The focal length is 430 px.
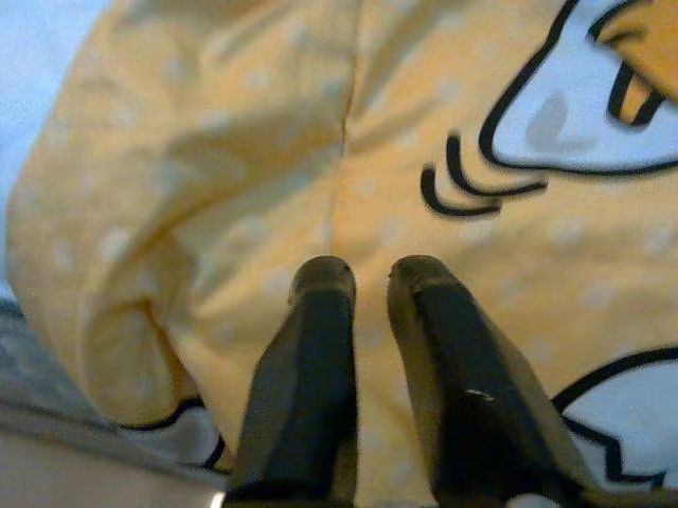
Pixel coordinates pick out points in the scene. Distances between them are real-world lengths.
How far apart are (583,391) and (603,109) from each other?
105 mm

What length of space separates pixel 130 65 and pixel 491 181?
135 mm

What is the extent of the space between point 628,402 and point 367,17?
16.6 cm

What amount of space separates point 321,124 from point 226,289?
7.2 cm

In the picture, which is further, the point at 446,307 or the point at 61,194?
the point at 61,194

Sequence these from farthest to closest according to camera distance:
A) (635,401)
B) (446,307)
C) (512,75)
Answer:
1. (512,75)
2. (635,401)
3. (446,307)

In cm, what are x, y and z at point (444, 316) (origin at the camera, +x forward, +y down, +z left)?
(7.1, 1.0, -1.7)

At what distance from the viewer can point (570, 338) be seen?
0.142 m

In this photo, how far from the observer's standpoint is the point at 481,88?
0.556 feet

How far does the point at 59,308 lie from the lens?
15.3cm

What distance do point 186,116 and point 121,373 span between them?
93mm

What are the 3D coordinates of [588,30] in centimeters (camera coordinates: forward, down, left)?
(18.2, -9.5, -10.6)

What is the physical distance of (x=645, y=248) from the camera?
143 millimetres

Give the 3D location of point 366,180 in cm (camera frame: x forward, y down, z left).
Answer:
(16.2, -2.8, -1.0)

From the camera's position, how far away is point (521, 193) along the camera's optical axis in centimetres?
15.3

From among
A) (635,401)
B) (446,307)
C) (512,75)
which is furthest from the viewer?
(512,75)

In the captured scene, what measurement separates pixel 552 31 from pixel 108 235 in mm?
193

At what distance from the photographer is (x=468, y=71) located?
0.172 m

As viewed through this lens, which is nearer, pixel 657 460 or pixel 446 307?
pixel 446 307

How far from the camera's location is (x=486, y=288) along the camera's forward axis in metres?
0.147

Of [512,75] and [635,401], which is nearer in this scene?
[635,401]

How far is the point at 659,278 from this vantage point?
5.55 inches

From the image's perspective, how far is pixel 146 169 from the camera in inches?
5.53
